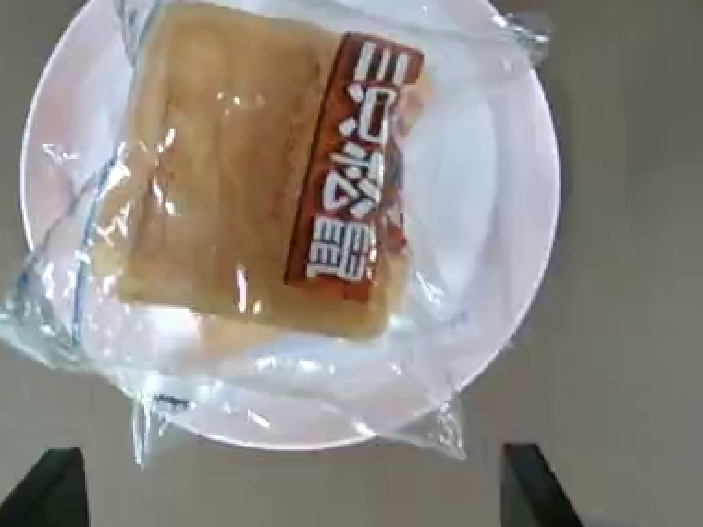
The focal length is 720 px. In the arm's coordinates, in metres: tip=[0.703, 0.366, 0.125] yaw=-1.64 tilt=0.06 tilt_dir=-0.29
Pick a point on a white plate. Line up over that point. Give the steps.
White plate: at (522, 176)
Where the gripper would land: (312, 334)
Offset right in the picture ~ 0.073 m
Offset up in the picture ~ 0.057 m
Picture right, in the arm's axes = (cos(yaw), sin(yaw)) = (cos(-1.64), sin(-1.64)) = (-0.069, -0.998)
Picture up, in the arm's axes = (-sin(yaw), cos(yaw)) = (0.998, -0.069)
Move = offset right * picture right + offset up * picture up = 0.073 * (-0.069, -0.998) + 0.057 * (0.998, -0.069) = (0.052, -0.077) m
New position = tip + move = (0.703, 0.366) + (0.052, -0.077) = (0.755, 0.289) m
Length of the move = sqrt(0.052**2 + (-0.077)**2) = 0.093 m
Lined up already (within 0.02 m)? 0.093 >= 0.02, so no
